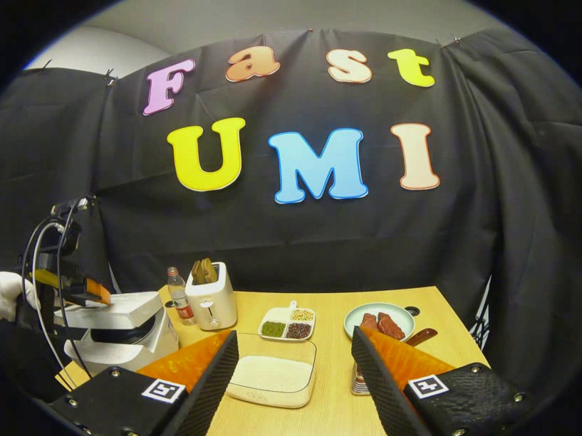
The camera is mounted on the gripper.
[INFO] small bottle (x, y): (180, 304)
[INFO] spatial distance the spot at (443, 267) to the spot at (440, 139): 57.8 cm
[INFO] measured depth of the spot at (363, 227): 80.2 cm
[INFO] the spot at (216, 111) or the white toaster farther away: the spot at (216, 111)
